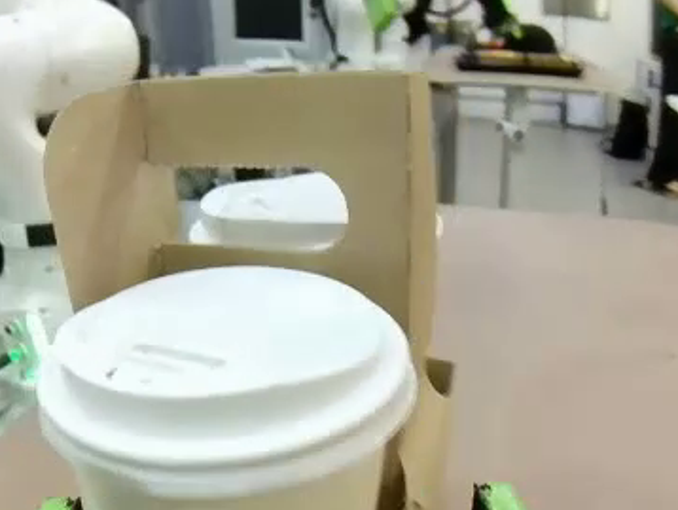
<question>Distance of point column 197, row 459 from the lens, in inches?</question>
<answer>4.8</answer>
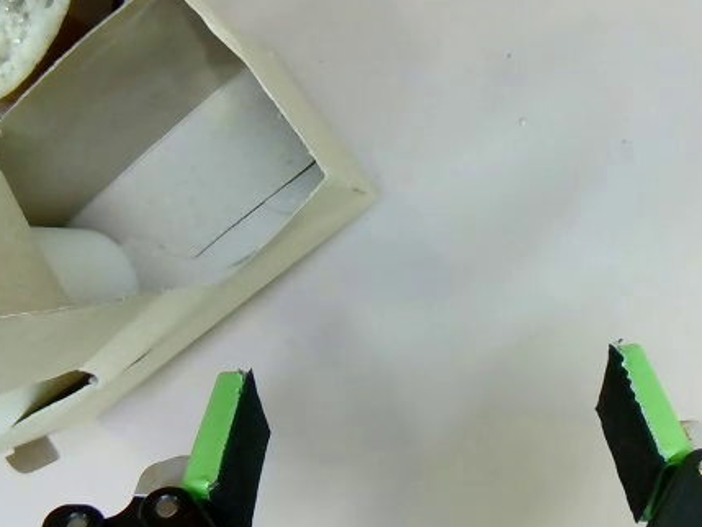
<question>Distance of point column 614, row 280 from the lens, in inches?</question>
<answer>8.7</answer>
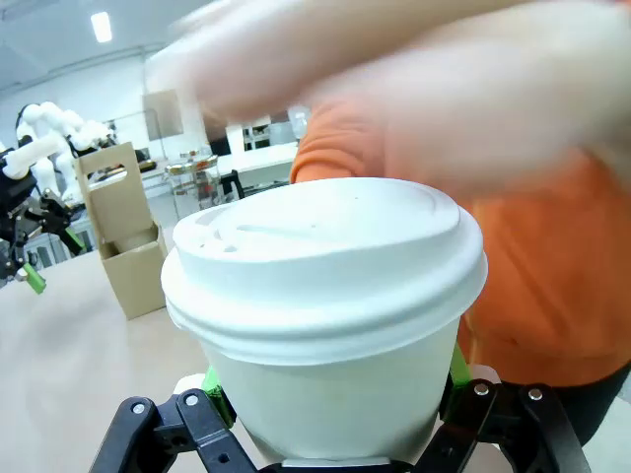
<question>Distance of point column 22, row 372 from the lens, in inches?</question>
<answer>13.1</answer>
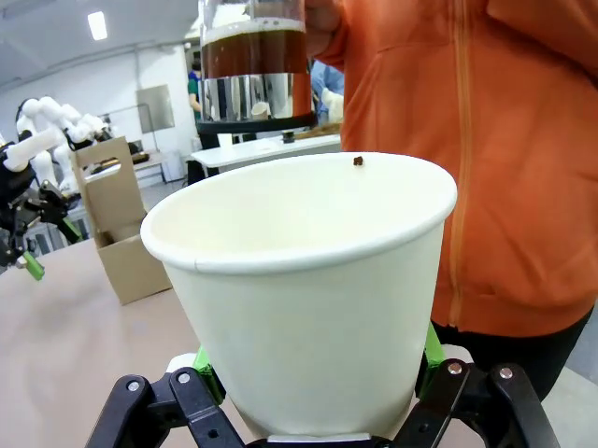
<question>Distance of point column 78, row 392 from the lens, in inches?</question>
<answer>11.0</answer>
